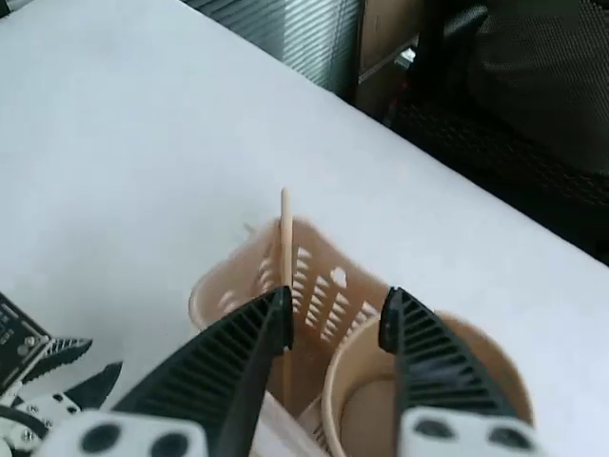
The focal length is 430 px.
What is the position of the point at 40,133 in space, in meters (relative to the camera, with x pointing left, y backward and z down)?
(0.253, -0.423, -0.086)

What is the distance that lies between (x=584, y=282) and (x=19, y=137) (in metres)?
0.544

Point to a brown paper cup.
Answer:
(352, 370)

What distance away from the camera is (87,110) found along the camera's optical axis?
17.43 inches

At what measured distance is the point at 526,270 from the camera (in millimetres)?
390

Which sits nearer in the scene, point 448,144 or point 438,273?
point 438,273

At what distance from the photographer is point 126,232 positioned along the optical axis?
0.381m

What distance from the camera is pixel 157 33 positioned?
505 mm

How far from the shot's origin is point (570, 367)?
1.151ft

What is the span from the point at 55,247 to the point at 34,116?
0.501ft

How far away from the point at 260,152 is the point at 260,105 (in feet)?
0.208

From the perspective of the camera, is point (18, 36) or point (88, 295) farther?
point (18, 36)

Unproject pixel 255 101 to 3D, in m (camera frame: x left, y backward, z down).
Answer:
(0.047, -0.465, -0.130)

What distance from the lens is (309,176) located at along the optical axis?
1.388 feet

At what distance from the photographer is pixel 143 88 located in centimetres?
46.3

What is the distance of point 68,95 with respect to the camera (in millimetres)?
450

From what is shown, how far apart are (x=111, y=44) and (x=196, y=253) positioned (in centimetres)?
28.5
